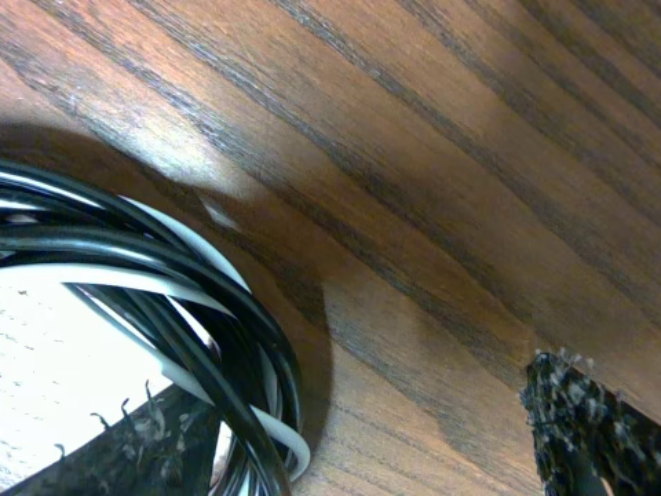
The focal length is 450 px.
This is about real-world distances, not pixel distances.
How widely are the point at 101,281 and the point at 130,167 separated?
2.2 centimetres

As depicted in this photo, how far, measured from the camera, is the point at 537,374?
0.094 metres

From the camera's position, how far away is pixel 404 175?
0.085 m

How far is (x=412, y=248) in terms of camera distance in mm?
89

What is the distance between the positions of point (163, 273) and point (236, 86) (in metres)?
0.035

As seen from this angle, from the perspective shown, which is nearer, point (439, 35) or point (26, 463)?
point (439, 35)

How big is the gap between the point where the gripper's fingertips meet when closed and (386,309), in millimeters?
22

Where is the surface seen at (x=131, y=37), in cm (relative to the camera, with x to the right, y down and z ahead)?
(-3.4, -3.6, 7.8)

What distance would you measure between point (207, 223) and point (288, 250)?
0.64 inches

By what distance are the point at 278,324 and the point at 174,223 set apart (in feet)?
0.088

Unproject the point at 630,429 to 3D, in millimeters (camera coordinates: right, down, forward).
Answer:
(48, 29, 68)

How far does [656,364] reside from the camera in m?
0.097

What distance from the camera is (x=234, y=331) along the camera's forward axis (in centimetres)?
8.5

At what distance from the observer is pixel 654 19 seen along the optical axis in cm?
7.6

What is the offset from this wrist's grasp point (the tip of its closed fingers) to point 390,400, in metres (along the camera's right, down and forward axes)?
(0.007, 0.000, 0.005)

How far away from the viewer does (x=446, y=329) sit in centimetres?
9.4

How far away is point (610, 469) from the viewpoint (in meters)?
0.062

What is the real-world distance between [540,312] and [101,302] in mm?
87

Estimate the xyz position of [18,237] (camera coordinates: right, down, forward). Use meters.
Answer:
(-0.051, -0.002, 0.077)

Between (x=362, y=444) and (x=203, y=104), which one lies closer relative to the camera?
(x=203, y=104)

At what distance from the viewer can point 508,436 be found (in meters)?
0.103

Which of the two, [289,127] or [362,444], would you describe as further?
[362,444]

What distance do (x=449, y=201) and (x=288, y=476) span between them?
69mm

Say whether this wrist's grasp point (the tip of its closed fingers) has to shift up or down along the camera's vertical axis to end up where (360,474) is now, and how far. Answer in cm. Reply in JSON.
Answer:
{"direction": "down", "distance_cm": 2.0}

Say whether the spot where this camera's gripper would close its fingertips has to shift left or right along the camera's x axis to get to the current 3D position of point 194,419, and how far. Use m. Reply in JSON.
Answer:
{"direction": "left", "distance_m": 0.031}
